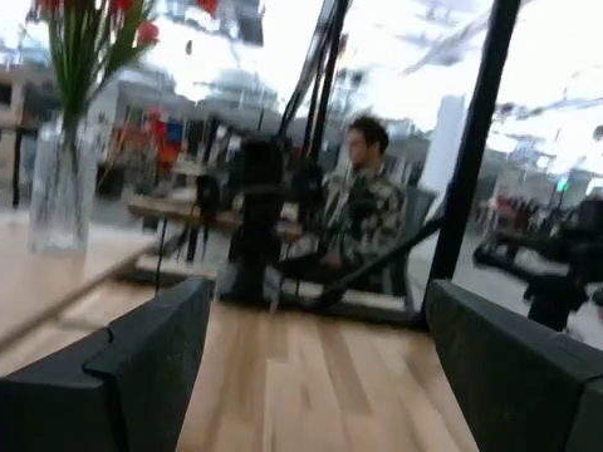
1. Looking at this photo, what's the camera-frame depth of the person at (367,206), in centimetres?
It's about 194.8 cm away.
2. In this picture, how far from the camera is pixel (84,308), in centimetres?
Pixel (84,308) sits about 62.3 cm away.
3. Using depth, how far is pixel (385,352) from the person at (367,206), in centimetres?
I'd say 132.4 cm.
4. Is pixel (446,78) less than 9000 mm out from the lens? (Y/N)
Y
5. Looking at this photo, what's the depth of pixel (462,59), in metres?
Approximately 3.986 m.
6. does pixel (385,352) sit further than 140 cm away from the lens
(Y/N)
N
